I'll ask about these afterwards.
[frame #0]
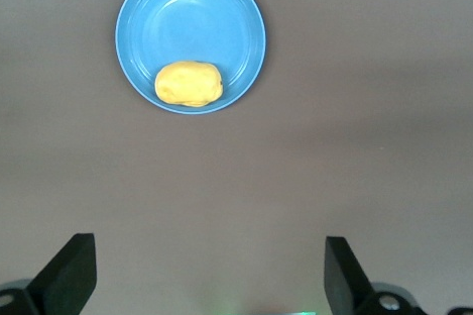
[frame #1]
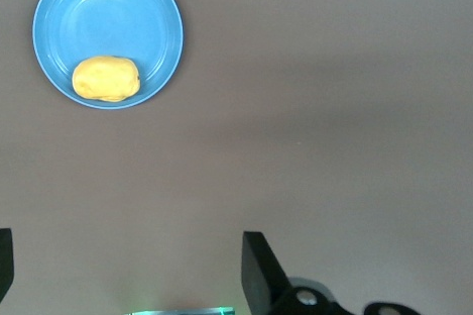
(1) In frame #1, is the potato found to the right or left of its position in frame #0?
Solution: Left
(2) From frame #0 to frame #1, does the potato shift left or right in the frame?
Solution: Left
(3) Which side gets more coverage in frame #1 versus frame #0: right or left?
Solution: Right
